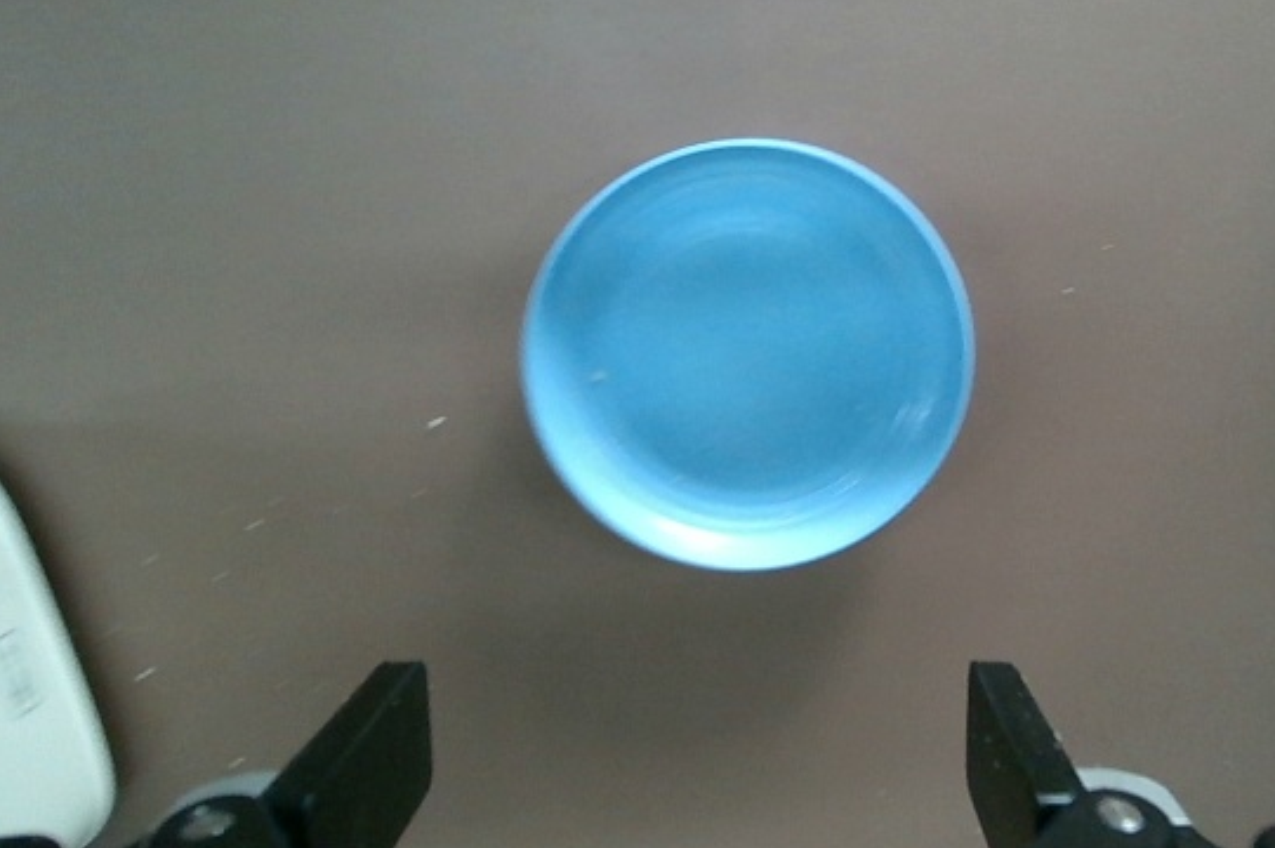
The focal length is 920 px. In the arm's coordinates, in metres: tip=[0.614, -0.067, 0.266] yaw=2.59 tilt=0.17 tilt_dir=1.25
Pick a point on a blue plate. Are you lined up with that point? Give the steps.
Blue plate: pixel (748, 354)
Going straight down, the gripper lands at: (713, 323)
Offset right in the image ≈ 0.015 m
Offset up in the image ≈ -0.015 m
Image right, in the arm's axes = (cos(yaw), sin(yaw)) = (cos(2.59), sin(2.59)) = (-0.852, 0.524)
Image up, in the arm's axes = (-sin(yaw), cos(yaw)) = (-0.524, -0.852)
Move = offset right × image right + offset up × image up = 0.015 × (-0.852, 0.524) + (-0.015) × (-0.524, -0.852) = (-0.005, 0.021) m
New position = tip + move = (0.614, -0.067) + (-0.005, 0.021) = (0.609, -0.046) m
Distance to move = √((-0.005)² + 0.021²) = 0.022 m
Lined up (within 0.02 m)? 0.022 ≥ 0.02, so no
